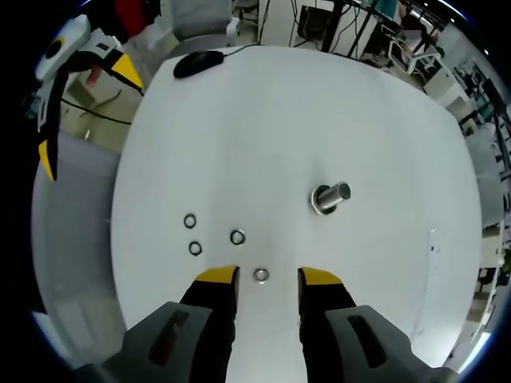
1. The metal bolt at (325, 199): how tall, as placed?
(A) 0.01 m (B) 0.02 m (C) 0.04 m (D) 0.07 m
(D)
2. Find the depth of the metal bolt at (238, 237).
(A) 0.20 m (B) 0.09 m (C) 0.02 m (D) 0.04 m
(A)
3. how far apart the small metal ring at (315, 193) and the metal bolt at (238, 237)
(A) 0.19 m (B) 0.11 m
(B)
